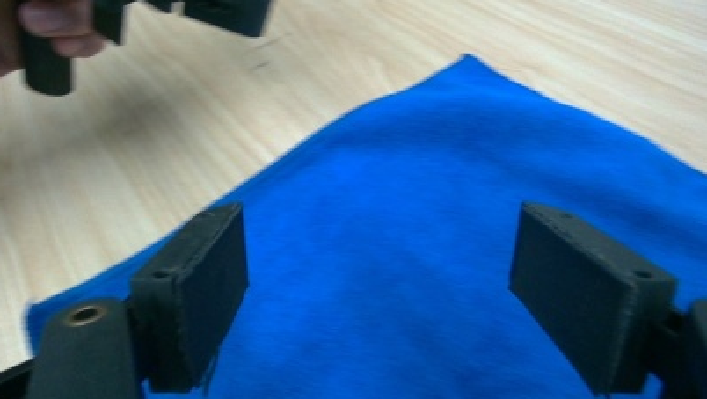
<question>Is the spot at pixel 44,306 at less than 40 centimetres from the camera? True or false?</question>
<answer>true</answer>
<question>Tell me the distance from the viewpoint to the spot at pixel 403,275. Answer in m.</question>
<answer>Depth: 0.177 metres.</answer>
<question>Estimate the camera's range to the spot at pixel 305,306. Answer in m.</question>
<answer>I'd say 0.170 metres.</answer>
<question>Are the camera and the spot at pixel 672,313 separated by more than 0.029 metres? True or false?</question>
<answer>true</answer>
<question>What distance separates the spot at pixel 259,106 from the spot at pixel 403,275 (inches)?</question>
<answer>Just about 5.9 inches.</answer>
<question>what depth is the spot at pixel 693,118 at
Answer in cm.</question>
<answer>About 22.0 centimetres.</answer>
